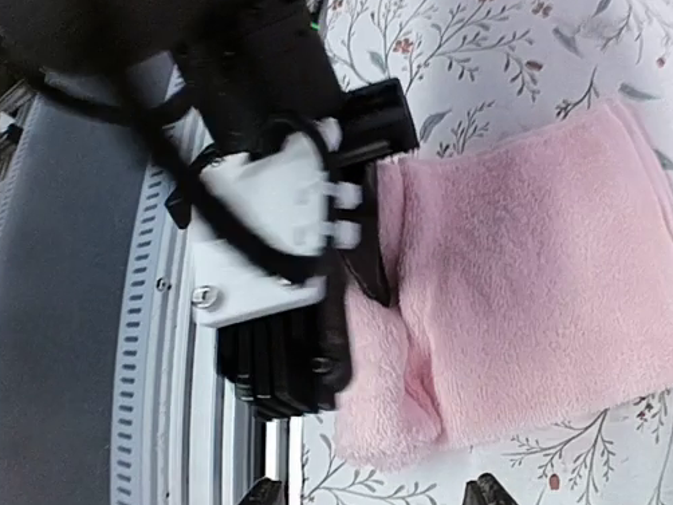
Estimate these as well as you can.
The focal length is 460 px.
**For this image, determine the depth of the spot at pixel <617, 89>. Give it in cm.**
22.6 cm.

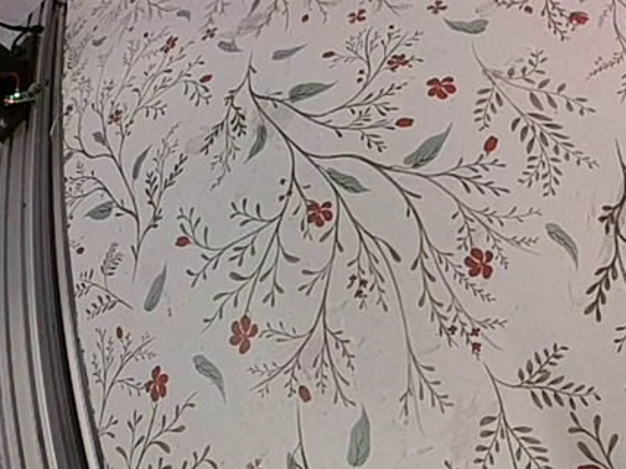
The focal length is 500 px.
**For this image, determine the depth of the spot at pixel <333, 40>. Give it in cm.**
31.1 cm.

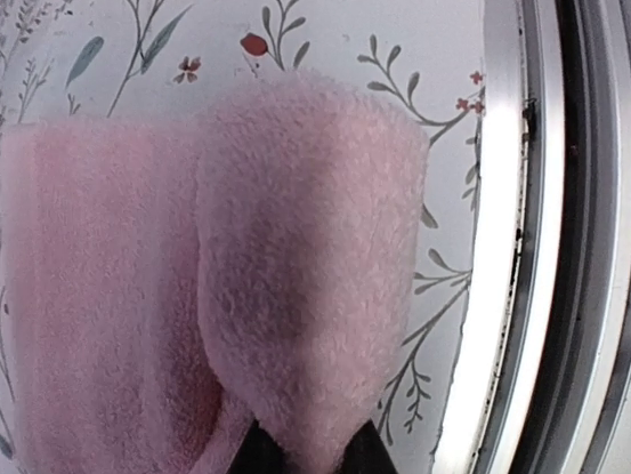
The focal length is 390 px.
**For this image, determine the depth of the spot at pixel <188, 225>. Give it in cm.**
10.7 cm.

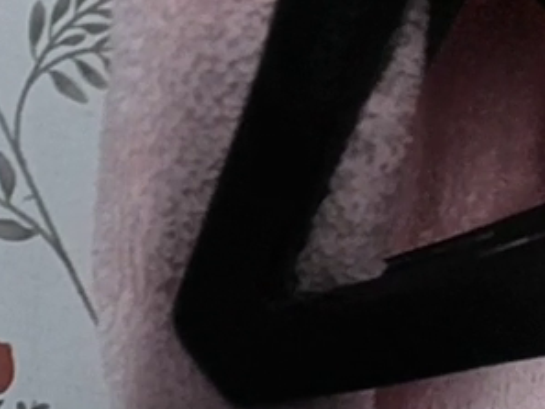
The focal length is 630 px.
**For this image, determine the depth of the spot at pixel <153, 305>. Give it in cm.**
7.5 cm.

